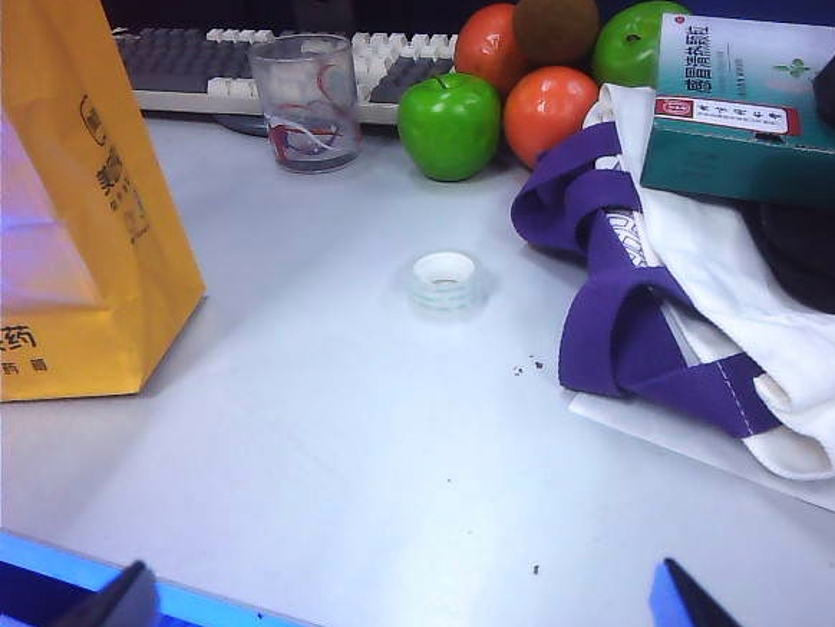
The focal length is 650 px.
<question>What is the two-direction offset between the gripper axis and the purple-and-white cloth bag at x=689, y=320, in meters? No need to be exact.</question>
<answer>0.10 meters right / 0.07 meters down</answer>
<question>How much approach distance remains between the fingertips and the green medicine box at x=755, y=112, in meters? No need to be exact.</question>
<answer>roughly 0.28 meters</answer>
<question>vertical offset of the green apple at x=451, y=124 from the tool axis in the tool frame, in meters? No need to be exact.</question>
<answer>0.05 meters down</answer>
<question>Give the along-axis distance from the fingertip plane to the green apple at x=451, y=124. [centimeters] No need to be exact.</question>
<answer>roughly 41 centimeters</answer>
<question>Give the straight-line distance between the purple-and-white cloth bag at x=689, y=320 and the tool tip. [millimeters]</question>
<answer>roughly 221 millimeters</answer>
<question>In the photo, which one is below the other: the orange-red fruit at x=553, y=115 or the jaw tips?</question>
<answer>the jaw tips</answer>
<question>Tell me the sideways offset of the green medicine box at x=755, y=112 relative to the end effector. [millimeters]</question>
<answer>148 millimeters right</answer>
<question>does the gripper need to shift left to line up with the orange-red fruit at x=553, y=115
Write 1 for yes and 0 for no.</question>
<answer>0</answer>
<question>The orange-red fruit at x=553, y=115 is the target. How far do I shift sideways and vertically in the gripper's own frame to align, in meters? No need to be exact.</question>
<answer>0.06 meters right / 0.04 meters down</answer>
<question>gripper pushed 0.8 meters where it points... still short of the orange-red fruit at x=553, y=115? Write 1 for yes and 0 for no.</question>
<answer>0</answer>
